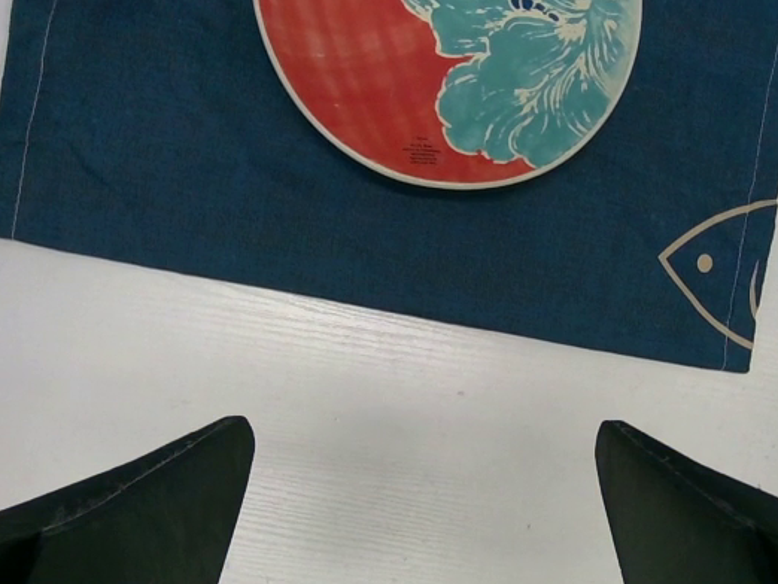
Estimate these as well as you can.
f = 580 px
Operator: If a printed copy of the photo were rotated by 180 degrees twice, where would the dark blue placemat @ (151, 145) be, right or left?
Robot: Left.
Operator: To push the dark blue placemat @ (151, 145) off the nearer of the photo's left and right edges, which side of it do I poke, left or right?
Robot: Right.
